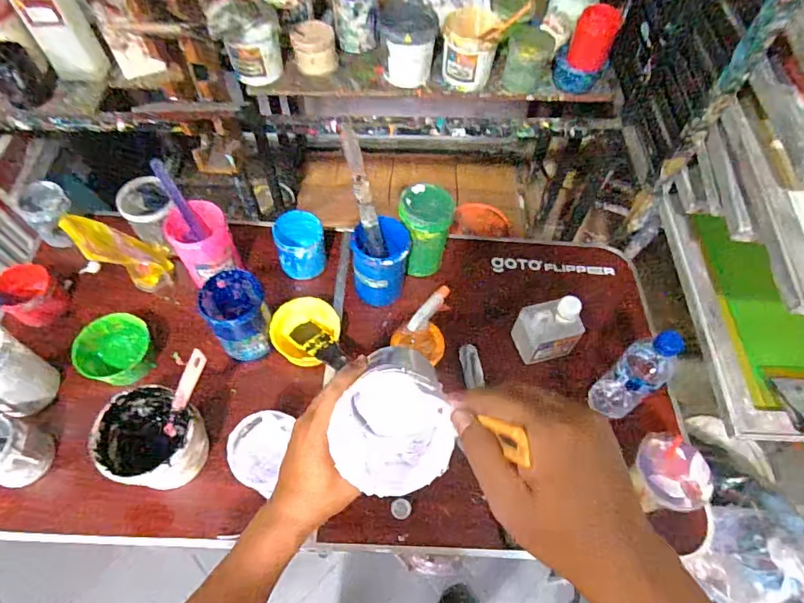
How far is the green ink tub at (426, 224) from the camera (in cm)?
88.6
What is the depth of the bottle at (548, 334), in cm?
82.1
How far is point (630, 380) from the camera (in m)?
0.691
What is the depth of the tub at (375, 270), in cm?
85.8
